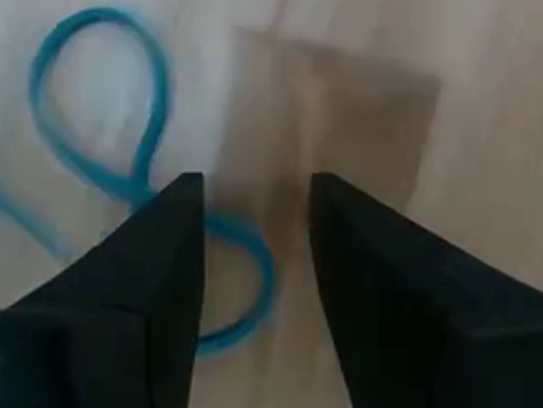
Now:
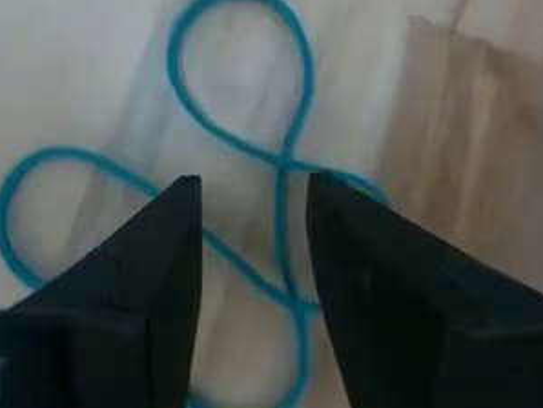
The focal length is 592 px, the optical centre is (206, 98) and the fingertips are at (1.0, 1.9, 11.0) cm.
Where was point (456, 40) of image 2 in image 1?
[280, 45]
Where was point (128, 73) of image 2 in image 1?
out of view
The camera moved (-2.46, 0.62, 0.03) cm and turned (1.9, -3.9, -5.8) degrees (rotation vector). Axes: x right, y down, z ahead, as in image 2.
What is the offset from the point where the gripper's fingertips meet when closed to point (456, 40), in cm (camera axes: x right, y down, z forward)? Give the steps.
Same point in image 1: (280, 45)
Lens distortion: small
With the camera's turn undone = (280, 45) rotated by (-1.9, 3.9, 5.8) degrees = (325, 74)
Parallax in x = 325 - 456 = -131 px
Pixels from centre = 325 - 206 = 119 px
Depth = (focal length · move right - pixels from centre · move ahead) / parallax = (592 · (-2.46) - 119 · 0.03) / (-131) = (-1456.32 - 3.57) / (-131) = -1459.89 / (-131) = 11.1 cm
Right of the camera = (x - centre x) · depth / focal length = (456 - 206) · 11.1 / 592 = 4.7 cm
Down from the camera = (y - centre y) · depth / focal length = (40 - 98) · 11.1 / 592 = -1.1 cm
From the fingertips = (right, down, depth) - fingertips = (4.7, -1.1, 11.1) - (1.0, 1.9, 11.0) = (3.7, -3.0, 0.1) cm
Between the fingers? no
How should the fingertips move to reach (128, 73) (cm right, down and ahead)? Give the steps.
Same point in image 1: out of view, so can't triangulate
Depth by eye ≈ 12.3 cm
Right of the camera = (x - centre x) · depth / focal length = (128 - 206) · 12.3 / 592 = -1.6 cm
Down from the camera = (y - centre y) · depth / focal length = (73 - 98) · 12.3 / 592 = -0.5 cm
From the fingertips = (right, down, depth) - fingertips = (-1.6, -0.5, 12.3) - (1.0, 1.9, 11.0) = (-2.6, -2.4, 1.3) cm
Between the fingers? no
